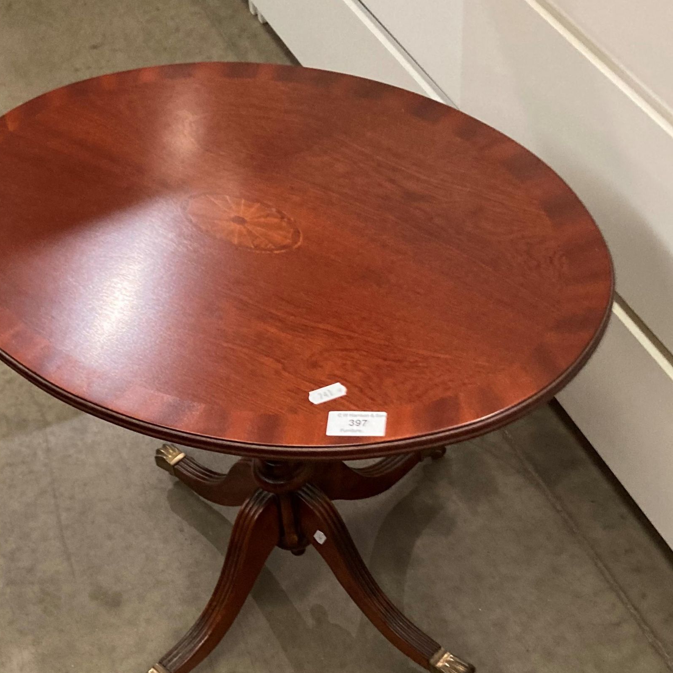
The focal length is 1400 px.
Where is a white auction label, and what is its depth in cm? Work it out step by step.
Location: (356, 424)
Edges: (326, 425), (386, 423)
Span in the image = sqrt((386 - 326)^2 + (425 - 423)^2) = 60 px
Real span ≈ 6.1 cm
Distance from the camera = focal length * real span / span in the image = 1400 * 6.1 / 60 = 142.3 cm
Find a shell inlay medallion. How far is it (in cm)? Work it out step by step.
Location: (242, 223)
Edges: (183, 205), (300, 239)
Span in the image = sqrt((300 - 183)^2 + (239 - 205)^2) = 122 px
Real span ≈ 14.2 cm
Distance from the camera = focal length * real span / span in the image = 1400 * 14.2 / 122 = 163.0 cm
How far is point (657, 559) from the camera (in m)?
2.021
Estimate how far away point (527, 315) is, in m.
1.502
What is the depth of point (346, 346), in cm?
147.8
